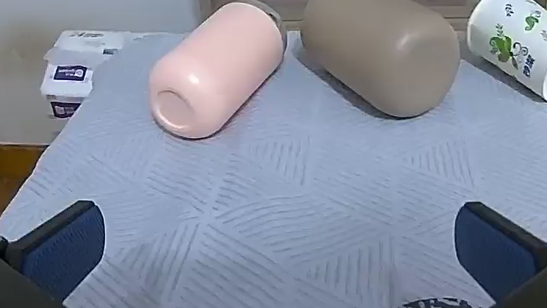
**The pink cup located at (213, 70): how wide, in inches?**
2.4 in

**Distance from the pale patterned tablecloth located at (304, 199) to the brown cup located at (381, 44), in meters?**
0.111 m

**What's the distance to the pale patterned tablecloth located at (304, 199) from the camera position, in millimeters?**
307 mm

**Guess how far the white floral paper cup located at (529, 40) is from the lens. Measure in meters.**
0.369 m

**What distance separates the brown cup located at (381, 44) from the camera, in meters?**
0.346 m

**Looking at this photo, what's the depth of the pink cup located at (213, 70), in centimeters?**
35.1 cm

